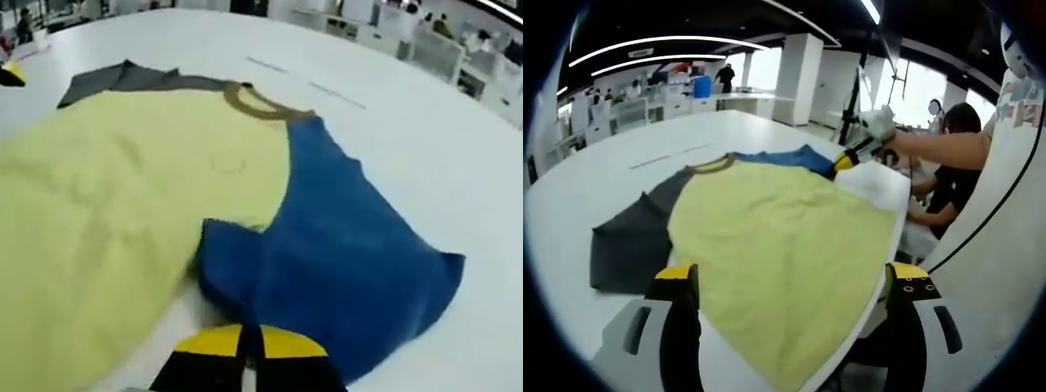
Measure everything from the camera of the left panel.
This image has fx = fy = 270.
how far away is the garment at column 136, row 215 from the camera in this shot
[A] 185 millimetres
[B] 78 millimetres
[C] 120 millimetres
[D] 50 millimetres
[A] 185 millimetres
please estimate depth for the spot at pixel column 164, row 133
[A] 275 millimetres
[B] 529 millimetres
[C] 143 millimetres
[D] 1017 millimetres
[A] 275 millimetres
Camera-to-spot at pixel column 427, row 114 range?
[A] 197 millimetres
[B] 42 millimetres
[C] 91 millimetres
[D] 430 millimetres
[D] 430 millimetres
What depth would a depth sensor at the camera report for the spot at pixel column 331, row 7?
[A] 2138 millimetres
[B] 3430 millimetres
[A] 2138 millimetres
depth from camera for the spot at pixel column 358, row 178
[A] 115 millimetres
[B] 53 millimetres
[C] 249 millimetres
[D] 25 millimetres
[C] 249 millimetres
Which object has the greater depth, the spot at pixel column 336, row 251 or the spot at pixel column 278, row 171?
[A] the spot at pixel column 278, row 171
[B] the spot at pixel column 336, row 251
[A] the spot at pixel column 278, row 171
